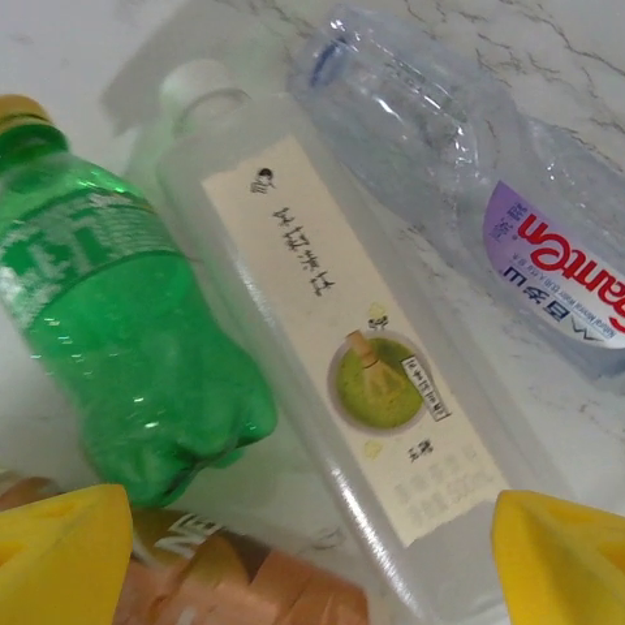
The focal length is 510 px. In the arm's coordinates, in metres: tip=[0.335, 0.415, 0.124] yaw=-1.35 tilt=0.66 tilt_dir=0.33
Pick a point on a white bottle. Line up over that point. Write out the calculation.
White bottle: at (380, 393)
Spot straight below the gripper: (329, 484)
Offset right in the picture ≈ 0.015 m
Offset up in the picture ≈ 0.025 m
Picture right, in the arm's axes = (cos(yaw), sin(yaw)) = (cos(-1.35), sin(-1.35)) = (0.219, -0.976)
Picture up, in the arm's axes = (-sin(yaw), cos(yaw)) = (0.976, 0.219)
Move = offset right × picture right + offset up × picture up = 0.015 × (0.219, -0.976) + 0.025 × (0.976, 0.219) = (0.028, -0.009) m
Target = tip + move = (0.335, 0.415) + (0.028, -0.009) = (0.363, 0.406) m
Distance to move = √(0.028² + (-0.009)²) = 0.029 m
Lined up to begin with (within 0.02 m)? 0.029 ≥ 0.02, so no
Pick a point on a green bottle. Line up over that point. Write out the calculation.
Green bottle: at (94, 283)
Spot straight below the gripper: (329, 484)
Offset right in the picture ≈ -0.070 m
Offset up in the picture ≈ 0.059 m
Picture right, in the arm's axes = (cos(yaw), sin(yaw)) = (cos(-1.35), sin(-1.35)) = (0.219, -0.976)
Picture up, in the arm's axes = (-sin(yaw), cos(yaw)) = (0.976, 0.219)
Move = offset right × picture right + offset up × picture up = -0.070 × (0.219, -0.976) + 0.059 × (0.976, 0.219) = (0.042, 0.081) m
Target = tip + move = (0.335, 0.415) + (0.042, 0.081) = (0.377, 0.496) m
Distance to move = √(0.042² + 0.081²) = 0.091 m
Lined up to begin with (within 0.02 m)? 0.091 ≥ 0.02, so no
